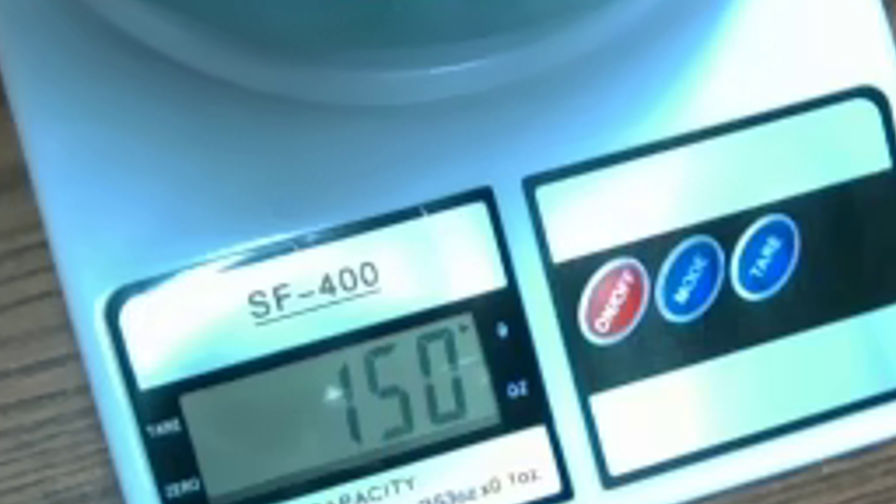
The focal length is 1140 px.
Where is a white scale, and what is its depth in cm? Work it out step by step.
Position in the image: (502, 299)
Opposite edges: (61, 272), (889, 36)
Apparent size = sqrt((889 - 61)^2 + (272 - 36)^2) = 861 px
Real size: about 15.1 cm
Depth = focal length * real size / apparent size = 1140 * 15.1 / 861 = 20.0 cm
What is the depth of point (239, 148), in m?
0.19
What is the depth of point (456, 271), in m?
0.20
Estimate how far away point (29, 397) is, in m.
0.21
